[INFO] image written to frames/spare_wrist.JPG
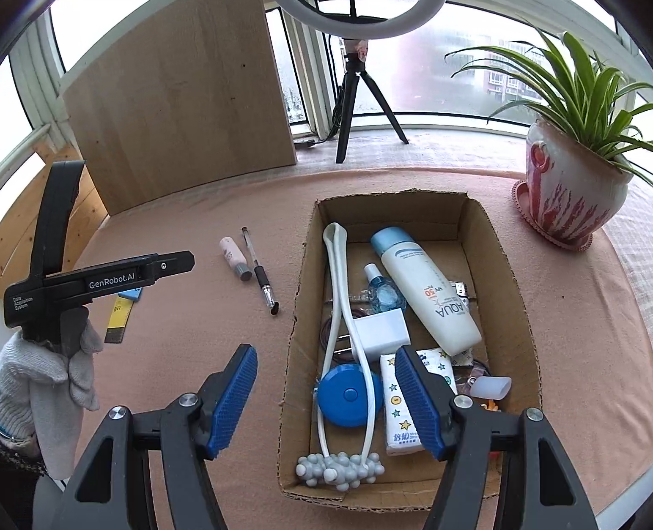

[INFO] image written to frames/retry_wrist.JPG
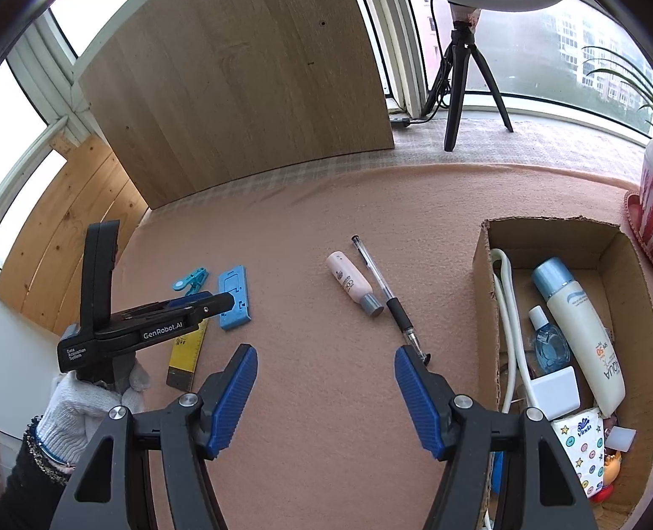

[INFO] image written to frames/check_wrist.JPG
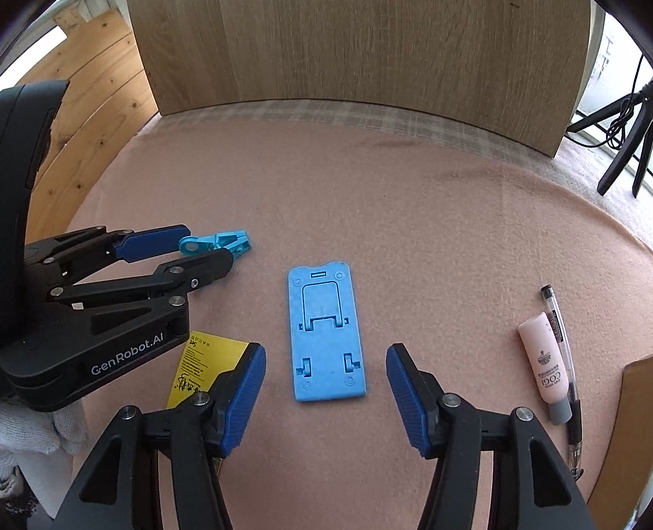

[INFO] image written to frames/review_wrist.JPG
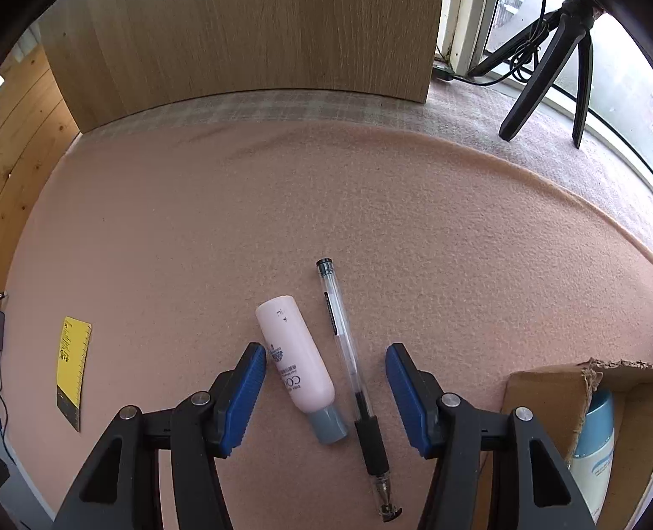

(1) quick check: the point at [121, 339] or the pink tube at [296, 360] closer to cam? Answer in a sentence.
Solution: The pink tube at [296, 360] is closest.
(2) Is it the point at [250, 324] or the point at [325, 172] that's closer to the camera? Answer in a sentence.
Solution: That would be the point at [250, 324].
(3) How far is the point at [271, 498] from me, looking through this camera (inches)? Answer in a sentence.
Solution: I'd estimate 3.8 inches.
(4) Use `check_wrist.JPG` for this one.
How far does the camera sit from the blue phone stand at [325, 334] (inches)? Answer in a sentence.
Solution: It's 5.3 inches away.
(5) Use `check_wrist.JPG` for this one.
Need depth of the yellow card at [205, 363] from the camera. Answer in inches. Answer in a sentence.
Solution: It's 5.4 inches away.
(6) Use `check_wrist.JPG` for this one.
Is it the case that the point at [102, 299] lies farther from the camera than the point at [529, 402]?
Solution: No
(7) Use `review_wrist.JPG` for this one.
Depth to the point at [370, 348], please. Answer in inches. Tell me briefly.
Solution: About 4.9 inches from the camera.
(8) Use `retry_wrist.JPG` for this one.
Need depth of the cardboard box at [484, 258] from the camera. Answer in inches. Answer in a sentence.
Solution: The depth is 6.3 inches.
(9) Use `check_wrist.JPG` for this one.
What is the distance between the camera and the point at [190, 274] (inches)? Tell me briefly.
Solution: Roughly 4.7 inches.
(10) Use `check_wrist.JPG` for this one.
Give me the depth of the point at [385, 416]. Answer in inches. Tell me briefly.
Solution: 4.6 inches.
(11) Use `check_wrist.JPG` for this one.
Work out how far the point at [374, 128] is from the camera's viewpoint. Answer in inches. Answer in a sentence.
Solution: It's roughly 8.6 inches from the lens.
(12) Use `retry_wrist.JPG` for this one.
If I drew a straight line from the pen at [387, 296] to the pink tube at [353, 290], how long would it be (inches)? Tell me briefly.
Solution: Roughly 1.2 inches.
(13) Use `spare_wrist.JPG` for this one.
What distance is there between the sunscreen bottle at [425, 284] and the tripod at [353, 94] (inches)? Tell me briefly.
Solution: 13.3 inches
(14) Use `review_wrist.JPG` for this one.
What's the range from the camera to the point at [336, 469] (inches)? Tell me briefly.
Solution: 4.0 inches or so.
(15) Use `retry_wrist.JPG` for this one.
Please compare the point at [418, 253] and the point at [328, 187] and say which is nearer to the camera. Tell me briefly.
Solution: The point at [418, 253], I think.
